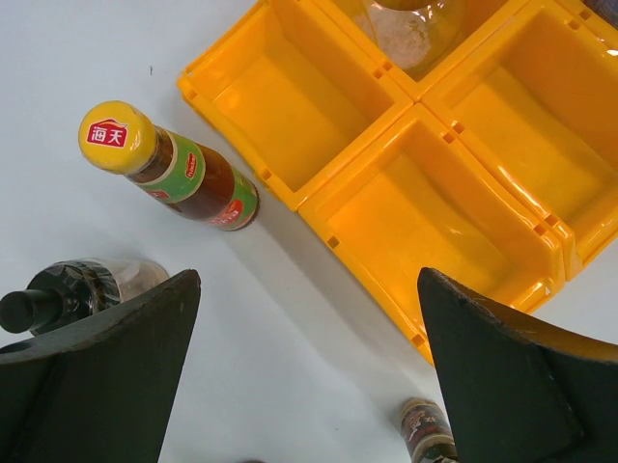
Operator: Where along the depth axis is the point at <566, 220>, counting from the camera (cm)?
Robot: approximately 32.4 centimetres
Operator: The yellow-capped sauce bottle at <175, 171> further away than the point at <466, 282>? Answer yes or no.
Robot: no
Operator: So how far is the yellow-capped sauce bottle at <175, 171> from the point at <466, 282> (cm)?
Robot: approximately 25.6 centimetres
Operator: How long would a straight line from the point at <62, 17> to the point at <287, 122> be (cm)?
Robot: approximately 27.4 centimetres
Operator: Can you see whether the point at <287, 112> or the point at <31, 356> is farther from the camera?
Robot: the point at <287, 112>
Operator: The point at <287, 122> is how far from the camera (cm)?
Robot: approximately 35.9 centimetres
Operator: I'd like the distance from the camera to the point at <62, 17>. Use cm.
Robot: approximately 39.7 centimetres
